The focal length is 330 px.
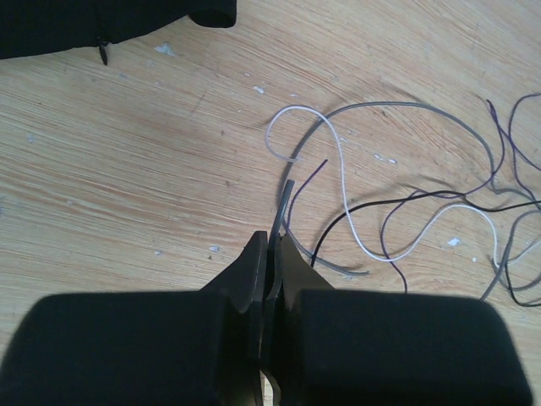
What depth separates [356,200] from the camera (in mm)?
267

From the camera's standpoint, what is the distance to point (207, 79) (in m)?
0.218

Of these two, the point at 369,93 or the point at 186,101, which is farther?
the point at 369,93

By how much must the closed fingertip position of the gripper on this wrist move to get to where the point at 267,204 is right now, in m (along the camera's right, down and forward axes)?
(0.005, -0.017, 0.084)

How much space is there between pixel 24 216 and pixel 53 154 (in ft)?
0.119

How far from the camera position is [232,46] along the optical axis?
0.226m

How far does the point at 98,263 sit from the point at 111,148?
6.7 cm

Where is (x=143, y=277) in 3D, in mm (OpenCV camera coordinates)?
(-76, 46, 198)

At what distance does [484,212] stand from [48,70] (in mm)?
386

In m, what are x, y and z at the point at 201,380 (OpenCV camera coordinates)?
(-0.006, 0.017, 0.030)

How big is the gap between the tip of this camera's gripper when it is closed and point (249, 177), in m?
0.087

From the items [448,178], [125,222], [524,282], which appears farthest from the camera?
[524,282]

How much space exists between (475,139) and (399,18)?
14.3 centimetres

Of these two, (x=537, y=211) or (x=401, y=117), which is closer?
(x=401, y=117)

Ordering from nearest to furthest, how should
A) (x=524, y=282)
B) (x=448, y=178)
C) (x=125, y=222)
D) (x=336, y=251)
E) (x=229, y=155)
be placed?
(x=125, y=222), (x=229, y=155), (x=336, y=251), (x=448, y=178), (x=524, y=282)

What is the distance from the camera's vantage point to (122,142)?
19.5 centimetres

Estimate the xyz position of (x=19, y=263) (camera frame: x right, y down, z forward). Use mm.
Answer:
(-132, 33, 172)

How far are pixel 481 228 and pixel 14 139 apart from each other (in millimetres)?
390

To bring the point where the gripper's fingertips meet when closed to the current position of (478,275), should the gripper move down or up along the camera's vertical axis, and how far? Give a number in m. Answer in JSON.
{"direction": "down", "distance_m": 0.056}

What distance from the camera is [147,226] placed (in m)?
0.199

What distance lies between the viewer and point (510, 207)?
1.157 ft

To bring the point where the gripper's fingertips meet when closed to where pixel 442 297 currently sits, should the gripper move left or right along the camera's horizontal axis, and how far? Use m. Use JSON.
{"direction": "right", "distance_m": 0.024}

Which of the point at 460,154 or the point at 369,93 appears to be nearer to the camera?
the point at 369,93

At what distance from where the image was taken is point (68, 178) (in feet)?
0.599

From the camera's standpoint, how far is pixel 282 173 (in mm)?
239

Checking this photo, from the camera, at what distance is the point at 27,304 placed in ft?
0.568

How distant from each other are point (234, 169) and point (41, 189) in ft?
0.366
